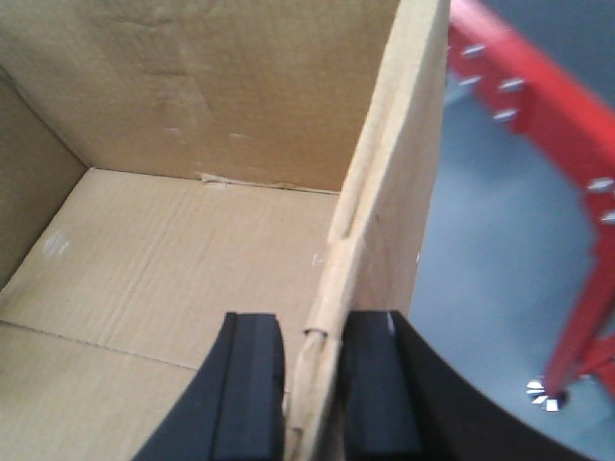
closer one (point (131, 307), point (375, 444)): Point (375, 444)
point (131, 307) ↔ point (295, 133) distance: 169 millimeters
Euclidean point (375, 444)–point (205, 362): 35 millimeters
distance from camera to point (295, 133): 314 millimeters
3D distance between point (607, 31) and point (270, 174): 651 millimeters
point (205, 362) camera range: 90 millimeters
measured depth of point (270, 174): 347 millimeters
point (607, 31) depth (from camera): 716 millimeters
